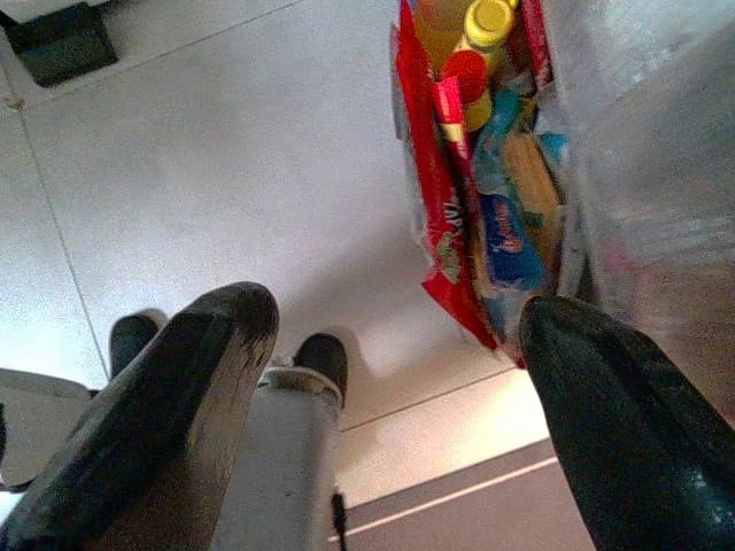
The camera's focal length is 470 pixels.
**Question:** Compare the depth of pixel (539,157) and pixel (132,113); which is closer to the camera?
[A] pixel (539,157)
[B] pixel (132,113)
**Answer:** A

**Question:** For the log: distance between pixel (307,150) and pixel (132,113)?
[A] 512 mm
[B] 259 mm
[C] 131 mm
[D] 1014 mm
**Answer:** B

**Question:** What's the camera depth reading for pixel (124,64)?
[A] 1343 mm
[B] 664 mm
**Answer:** B

**Question:** Can you see whether pixel (627,402) or pixel (261,107) is farther from the camera?
[A] pixel (261,107)
[B] pixel (627,402)
**Answer:** A

**Question:** Give the depth of pixel (427,404) relative to the camera.
[A] 656 mm
[B] 1364 mm
**Answer:** A

